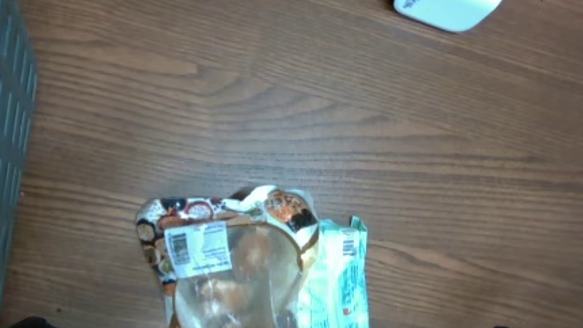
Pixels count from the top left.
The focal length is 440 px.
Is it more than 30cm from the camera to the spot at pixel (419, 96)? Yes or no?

yes

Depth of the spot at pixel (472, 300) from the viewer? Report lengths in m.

approx. 0.437m

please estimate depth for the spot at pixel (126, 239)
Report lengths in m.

approx. 0.348m

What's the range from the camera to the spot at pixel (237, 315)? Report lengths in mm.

approx. 364mm

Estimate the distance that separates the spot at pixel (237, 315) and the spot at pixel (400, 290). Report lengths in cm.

approx. 15.7cm

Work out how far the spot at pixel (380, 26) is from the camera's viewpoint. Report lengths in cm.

approx. 44.5cm

